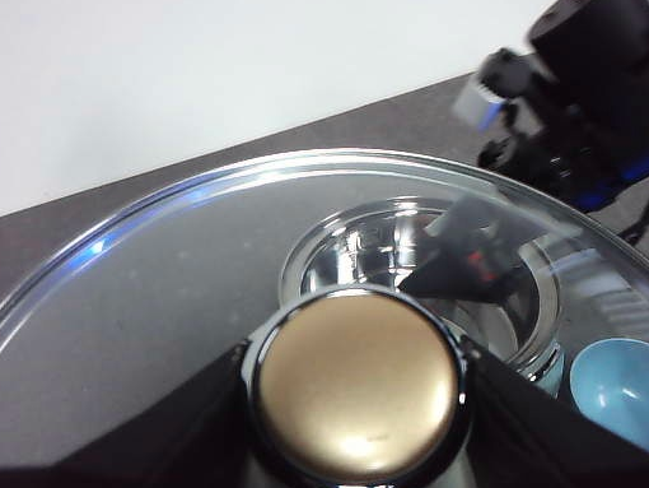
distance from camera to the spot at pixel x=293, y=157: 21 centimeters.
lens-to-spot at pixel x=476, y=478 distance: 11 centimeters.
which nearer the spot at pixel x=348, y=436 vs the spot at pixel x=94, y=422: The spot at pixel x=348, y=436.
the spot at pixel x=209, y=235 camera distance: 21 centimeters.
